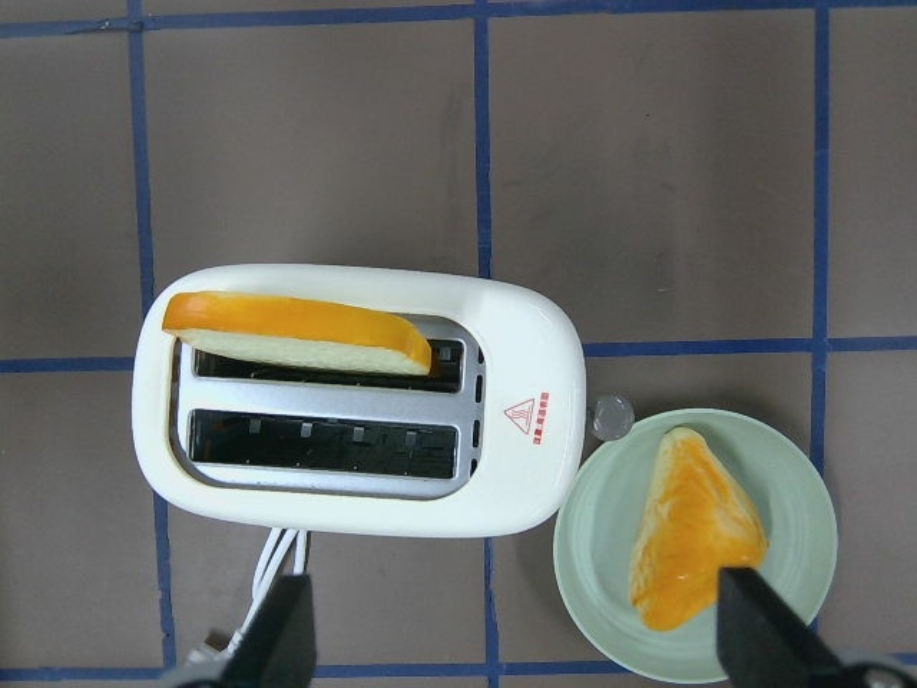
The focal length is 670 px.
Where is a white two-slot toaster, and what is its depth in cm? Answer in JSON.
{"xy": [466, 450], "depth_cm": 32.4}
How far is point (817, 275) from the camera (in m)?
0.48
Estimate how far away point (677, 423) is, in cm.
47.5
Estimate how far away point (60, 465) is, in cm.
49.7
